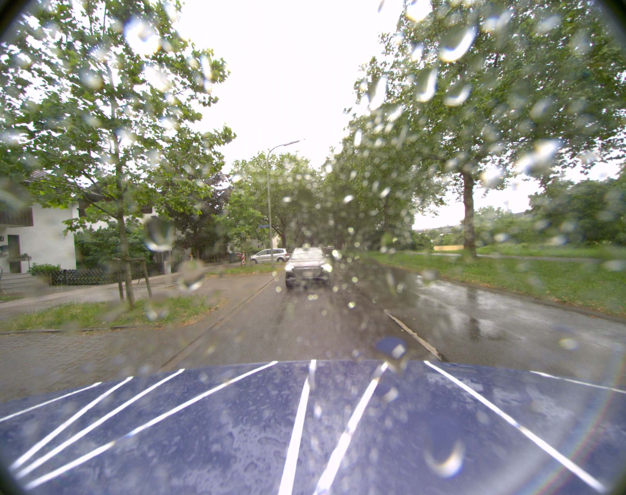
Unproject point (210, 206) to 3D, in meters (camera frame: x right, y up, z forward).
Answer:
(-10.28, 4.34, 21.88)

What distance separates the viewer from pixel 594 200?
63.4ft

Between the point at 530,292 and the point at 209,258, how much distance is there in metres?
25.1

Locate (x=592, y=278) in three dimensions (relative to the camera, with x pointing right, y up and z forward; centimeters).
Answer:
(850, -88, 671)

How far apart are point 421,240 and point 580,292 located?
49628mm

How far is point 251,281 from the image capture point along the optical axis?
11.7 metres

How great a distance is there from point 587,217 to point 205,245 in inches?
1398

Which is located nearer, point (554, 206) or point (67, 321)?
point (67, 321)

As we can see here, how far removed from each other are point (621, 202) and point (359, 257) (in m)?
22.6

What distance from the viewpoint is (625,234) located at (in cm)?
1784

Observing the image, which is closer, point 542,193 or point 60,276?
point 60,276

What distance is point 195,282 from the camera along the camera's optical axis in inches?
492

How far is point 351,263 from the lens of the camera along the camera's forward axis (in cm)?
2091

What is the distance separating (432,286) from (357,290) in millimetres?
3008

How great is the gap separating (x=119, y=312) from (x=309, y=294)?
5.39 metres

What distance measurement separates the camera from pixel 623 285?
18.9ft

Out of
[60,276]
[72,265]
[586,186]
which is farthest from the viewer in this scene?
[586,186]

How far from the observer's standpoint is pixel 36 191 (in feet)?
15.5

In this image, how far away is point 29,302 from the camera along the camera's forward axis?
27.3 feet

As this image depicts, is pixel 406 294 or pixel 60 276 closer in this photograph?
pixel 406 294

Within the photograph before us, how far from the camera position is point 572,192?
873 inches

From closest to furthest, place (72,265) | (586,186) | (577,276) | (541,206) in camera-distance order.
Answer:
(577,276) < (72,265) < (586,186) < (541,206)

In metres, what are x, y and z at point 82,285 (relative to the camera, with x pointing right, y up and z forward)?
(-12.66, -1.92, 12.01)
